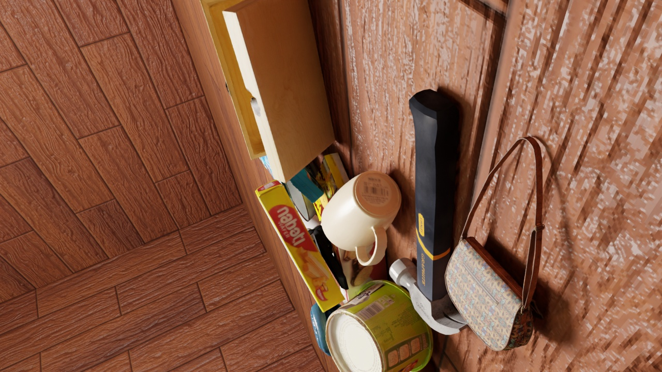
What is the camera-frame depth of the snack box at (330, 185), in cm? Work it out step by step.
Edge pixels: (328, 154), (320, 220)
Real size across the view ≈ 11.4 cm
Size in pixels = √((328 − 320)² + (220 − 154)²) = 66 px
Focal length ≈ 470 px
Distance from the camera = focal length × real size ÷ size in pixels = 470 × 11.4 ÷ 66 = 81.2 cm
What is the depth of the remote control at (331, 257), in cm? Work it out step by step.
Edge pixels: (314, 228), (348, 288)
Real size across the view ≈ 10.9 cm
Size in pixels = √((348 − 314)² + (288 − 228)²) = 69 px
Distance from the camera = focal length × real size ÷ size in pixels = 470 × 10.9 ÷ 69 = 74.2 cm
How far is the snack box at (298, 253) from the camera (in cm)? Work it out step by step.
Edge pixels: (265, 184), (334, 306)
Real size across the view ≈ 21.4 cm
Size in pixels = √((334 − 265)² + (306 − 184)²) = 140 px
Distance from the camera = focal length × real size ÷ size in pixels = 470 × 21.4 ÷ 140 = 71.8 cm
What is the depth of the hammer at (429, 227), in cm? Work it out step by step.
Edge pixels: (424, 89), (432, 329)
Real size across the view ≈ 25.2 cm
Size in pixels = √((432 − 424)² + (329 − 89)²) = 240 px
Distance from the camera = focal length × real size ÷ size in pixels = 470 × 25.2 ÷ 240 = 49.4 cm
